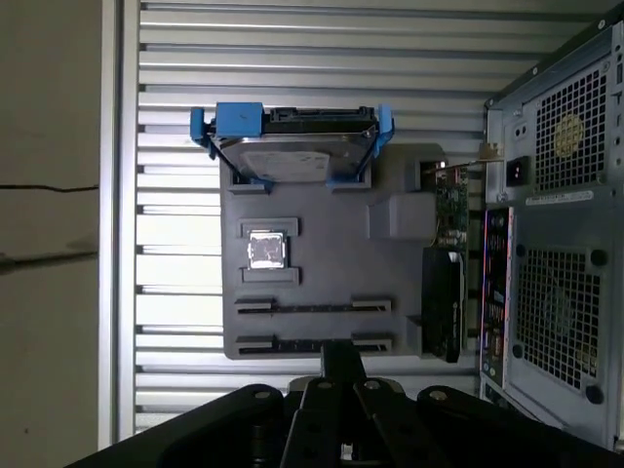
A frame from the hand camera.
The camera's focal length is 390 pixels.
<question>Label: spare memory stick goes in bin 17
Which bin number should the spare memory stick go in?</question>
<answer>Bin 17</answer>
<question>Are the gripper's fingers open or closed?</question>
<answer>The gripper's fingers are closed.</answer>
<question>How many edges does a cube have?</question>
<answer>A cube has twelve edges.</answer>
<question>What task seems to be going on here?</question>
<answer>A robot seems to be assembling or taking apart a desktop computer.</answer>
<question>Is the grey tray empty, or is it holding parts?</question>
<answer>The grey tray is holding parts.</answer>
